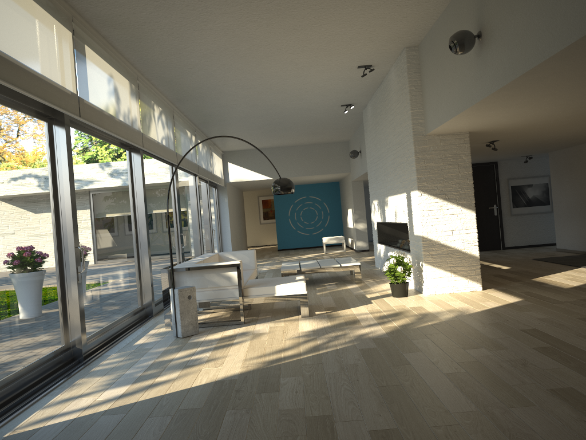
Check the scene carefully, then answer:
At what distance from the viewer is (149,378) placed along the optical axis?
12.0 ft

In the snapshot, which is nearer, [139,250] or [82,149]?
[82,149]

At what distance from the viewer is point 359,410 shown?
9.04ft

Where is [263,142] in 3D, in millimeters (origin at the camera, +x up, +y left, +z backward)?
(1797, 746, -12845)

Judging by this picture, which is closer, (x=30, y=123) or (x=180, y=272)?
(x=30, y=123)

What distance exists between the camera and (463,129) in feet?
19.8

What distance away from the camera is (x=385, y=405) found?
9.18 ft

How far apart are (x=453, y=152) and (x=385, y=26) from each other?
1.75 metres

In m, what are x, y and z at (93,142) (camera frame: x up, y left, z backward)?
(0.71, 2.01, -5.11)

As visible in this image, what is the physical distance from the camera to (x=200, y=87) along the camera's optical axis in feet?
23.9

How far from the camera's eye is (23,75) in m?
3.51

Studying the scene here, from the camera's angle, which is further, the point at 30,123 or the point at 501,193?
the point at 501,193

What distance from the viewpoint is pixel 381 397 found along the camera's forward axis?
115 inches

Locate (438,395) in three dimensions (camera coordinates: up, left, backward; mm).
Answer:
(-1032, -823, -2878)

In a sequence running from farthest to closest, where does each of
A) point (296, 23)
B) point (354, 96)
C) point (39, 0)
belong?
1. point (354, 96)
2. point (296, 23)
3. point (39, 0)

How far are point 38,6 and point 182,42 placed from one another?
1.81m

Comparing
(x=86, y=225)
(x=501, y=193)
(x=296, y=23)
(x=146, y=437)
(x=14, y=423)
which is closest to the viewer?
(x=146, y=437)

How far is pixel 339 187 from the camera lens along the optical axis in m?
17.4

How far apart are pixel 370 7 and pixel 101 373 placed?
406 centimetres

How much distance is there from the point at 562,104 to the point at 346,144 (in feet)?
30.0

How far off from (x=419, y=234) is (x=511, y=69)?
2822 mm

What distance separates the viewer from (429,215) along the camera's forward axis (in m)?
6.22

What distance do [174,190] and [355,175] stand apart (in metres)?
6.15
